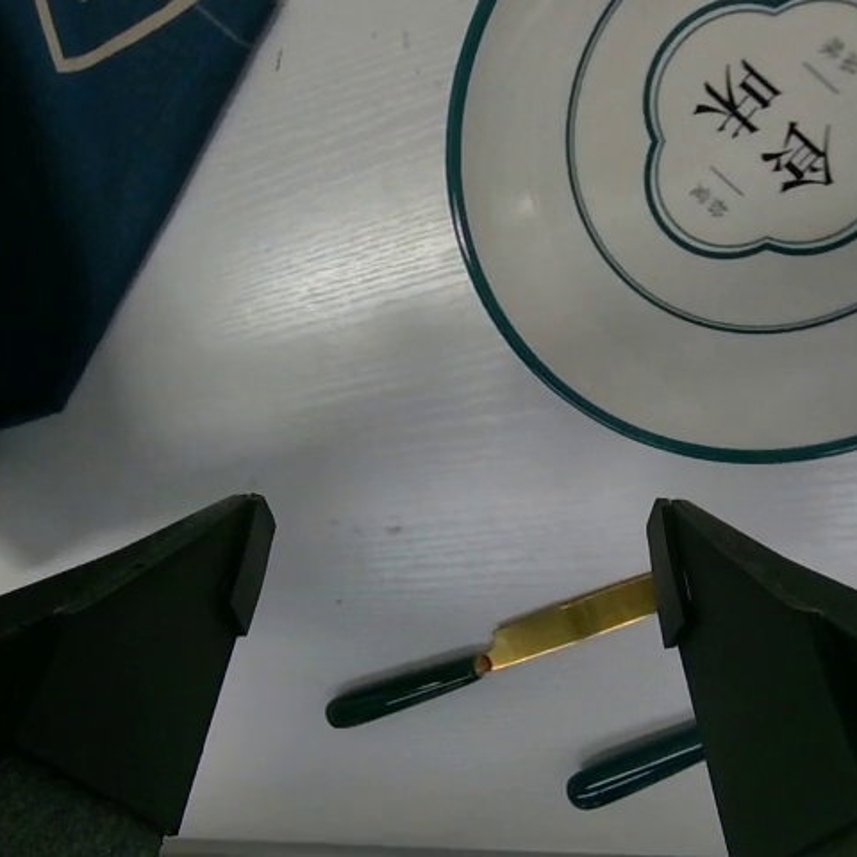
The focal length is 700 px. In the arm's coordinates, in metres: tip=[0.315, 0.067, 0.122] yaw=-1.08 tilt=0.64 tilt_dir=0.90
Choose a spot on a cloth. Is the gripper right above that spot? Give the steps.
Cloth: pixel (58, 120)
Going straight down, the gripper lands at: (555, 396)
Error right in the picture ≈ -0.192 m
Error up in the picture ≈ 0.096 m
Picture right, in the arm's axes = (cos(yaw), sin(yaw)) = (cos(-1.08), sin(-1.08)) = (0.471, -0.882)
Picture up, in the arm's axes = (-sin(yaw), cos(yaw)) = (0.882, 0.471)
Move = error right × picture right + error up × picture up = -0.192 × (0.471, -0.882) + 0.096 × (0.882, 0.471) = (-0.006, 0.215) m
Target = tip + move = (0.315, 0.067) + (-0.006, 0.215) = (0.309, 0.282) m
Length of the move = √((-0.006)² + 0.215²) = 0.215 m
Lined up (within 0.02 m)? 0.215 ≥ 0.02, so no
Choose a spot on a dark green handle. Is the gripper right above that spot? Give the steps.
Dark green handle: pixel (393, 695)
Going straight down, the gripper lands at: (555, 396)
Error right in the picture ≈ -0.066 m
Error up in the picture ≈ -0.136 m
Picture right, in the arm's axes = (cos(yaw), sin(yaw)) = (cos(-1.08), sin(-1.08)) = (0.471, -0.882)
Picture up, in the arm's axes = (-sin(yaw), cos(yaw)) = (0.882, 0.471)
Move = error right × picture right + error up × picture up = -0.066 × (0.471, -0.882) + (-0.136) × (0.882, 0.471) = (-0.151, -0.006) m
Target = tip + move = (0.315, 0.067) + (-0.151, -0.006) = (0.164, 0.061) m
Length of the move = √((-0.151)² + (-0.006)²) = 0.151 m
Lined up (within 0.02 m)? 0.151 ≥ 0.02, so no
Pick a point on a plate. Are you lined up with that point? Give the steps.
Plate: pixel (747, 222)
Going straight down, the gripper lands at: (555, 396)
Error right in the picture ≈ 0.057 m
Error up in the picture ≈ 0.059 m
Picture right, in the arm's axes = (cos(yaw), sin(yaw)) = (cos(-1.08), sin(-1.08)) = (0.471, -0.882)
Picture up, in the arm's axes = (-sin(yaw), cos(yaw)) = (0.882, 0.471)
Move = error right × picture right + error up × picture up = 0.057 × (0.471, -0.882) + 0.059 × (0.882, 0.471) = (0.079, -0.022) m
Target = tip + move = (0.315, 0.067) + (0.079, -0.022) = (0.394, 0.045) m
Length of the move = √(0.079² + (-0.022)²) = 0.082 m
Lined up (within 0.02 m)? 0.082 ≥ 0.02, so no
